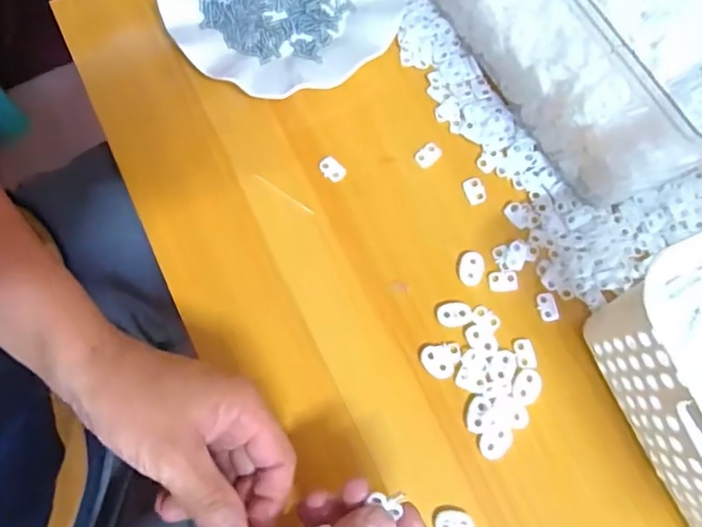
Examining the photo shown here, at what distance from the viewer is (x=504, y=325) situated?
38.6 cm

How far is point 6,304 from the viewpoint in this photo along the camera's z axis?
0.939ft

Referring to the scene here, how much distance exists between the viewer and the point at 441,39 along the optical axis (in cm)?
43.7

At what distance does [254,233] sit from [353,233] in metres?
0.070

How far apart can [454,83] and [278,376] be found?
0.248 m

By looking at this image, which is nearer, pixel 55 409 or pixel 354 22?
pixel 55 409

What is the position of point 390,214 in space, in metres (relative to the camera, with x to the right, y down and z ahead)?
(0.027, -0.034, 0.403)

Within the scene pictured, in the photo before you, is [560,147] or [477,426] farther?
[560,147]

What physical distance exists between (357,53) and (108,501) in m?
0.378

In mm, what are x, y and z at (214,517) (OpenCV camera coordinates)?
(-68, 126, 277)

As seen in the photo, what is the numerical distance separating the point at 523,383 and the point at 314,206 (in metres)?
0.182

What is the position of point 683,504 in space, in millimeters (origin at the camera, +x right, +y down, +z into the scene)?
(188, 137, 342)

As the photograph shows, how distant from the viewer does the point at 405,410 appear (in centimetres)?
37.3

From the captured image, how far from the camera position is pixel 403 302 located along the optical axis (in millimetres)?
388

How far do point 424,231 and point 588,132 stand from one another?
11.6cm

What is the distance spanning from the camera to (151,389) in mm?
280

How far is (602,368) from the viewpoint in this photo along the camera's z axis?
36.4 cm

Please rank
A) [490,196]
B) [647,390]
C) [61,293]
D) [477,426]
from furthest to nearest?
[490,196] > [477,426] > [647,390] > [61,293]

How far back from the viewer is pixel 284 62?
0.426m

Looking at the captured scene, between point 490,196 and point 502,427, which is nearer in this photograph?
point 502,427

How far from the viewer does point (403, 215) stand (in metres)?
0.403

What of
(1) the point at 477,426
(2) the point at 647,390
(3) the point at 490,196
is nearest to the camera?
(2) the point at 647,390

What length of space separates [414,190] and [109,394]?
242mm
